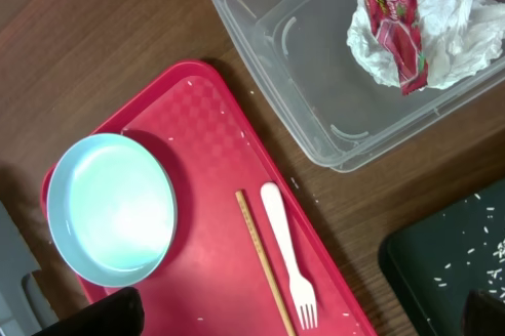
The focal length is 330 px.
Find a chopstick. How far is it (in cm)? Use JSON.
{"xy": [239, 193], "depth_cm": 37.2}
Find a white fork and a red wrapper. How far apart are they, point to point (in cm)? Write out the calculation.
White fork: at (301, 289), depth ≈ 35.6 cm
Red wrapper: at (397, 43), depth ≈ 29.3 cm
Offset in the image plane ≈ 25.2 cm
Depth offset = 35.6 - 29.3 = 6.3 cm
Straight-line distance = √(offset in the image plane² + depth offset²) = √(25.2² + 6.3²) = 26.0 cm
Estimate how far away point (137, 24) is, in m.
0.404
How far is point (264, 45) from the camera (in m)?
0.350
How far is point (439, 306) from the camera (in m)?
0.332
